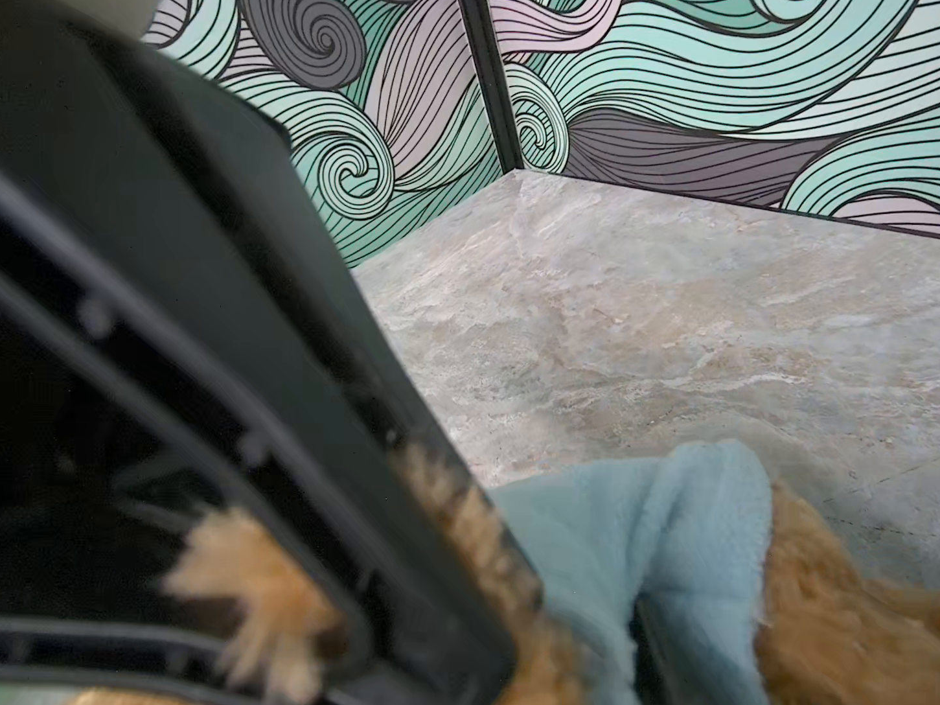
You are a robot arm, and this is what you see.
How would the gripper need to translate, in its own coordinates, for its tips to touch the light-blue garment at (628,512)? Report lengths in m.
0.025m to the right, then 0.014m up, then 0.015m forward.
